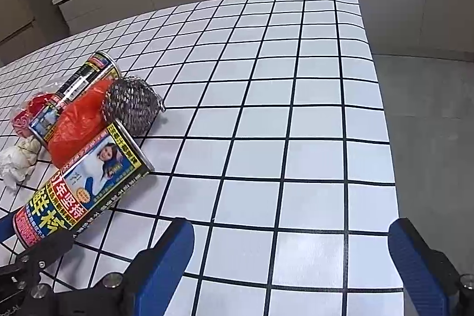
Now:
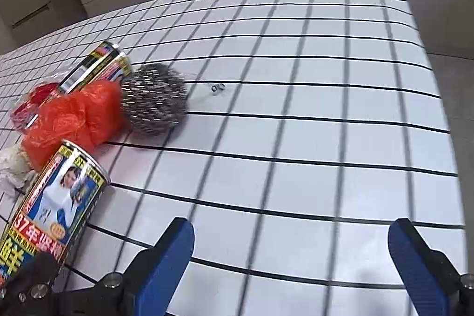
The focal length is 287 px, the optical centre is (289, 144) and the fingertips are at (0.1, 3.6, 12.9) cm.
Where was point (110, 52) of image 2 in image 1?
[102, 62]
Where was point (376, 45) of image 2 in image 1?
[325, 44]
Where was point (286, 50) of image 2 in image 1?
[248, 53]
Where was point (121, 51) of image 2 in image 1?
[111, 61]
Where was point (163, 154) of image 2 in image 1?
[144, 144]
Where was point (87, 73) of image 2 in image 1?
[83, 81]
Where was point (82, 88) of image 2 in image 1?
[78, 95]
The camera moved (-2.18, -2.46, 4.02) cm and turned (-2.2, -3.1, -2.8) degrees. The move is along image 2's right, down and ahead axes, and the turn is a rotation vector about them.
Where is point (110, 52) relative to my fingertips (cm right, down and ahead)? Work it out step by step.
Same point in image 1: (102, 62)
Lens distortion: too large to triangulate
Depth ~ 23.0 cm
Right of the camera ~ -17.5 cm
Down from the camera ~ -9.0 cm
Offset = (right, down, depth) - fingertips = (-17.5, -9.0, 23.0) - (0.1, 3.6, 12.9) = (-17.6, -12.6, 10.1) cm
If I closed now, would that point be between the fingertips? no
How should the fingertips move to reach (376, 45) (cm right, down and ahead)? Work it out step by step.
Same point in image 1: (325, 44)
Lens distortion: too large to triangulate
Depth ~ 25.7 cm
Right of the camera ~ 8.4 cm
Down from the camera ~ -9.6 cm
Offset = (right, down, depth) - fingertips = (8.4, -9.6, 25.7) - (0.1, 3.6, 12.9) = (8.3, -13.2, 12.8) cm
If I closed now, would that point be between the fingertips? no
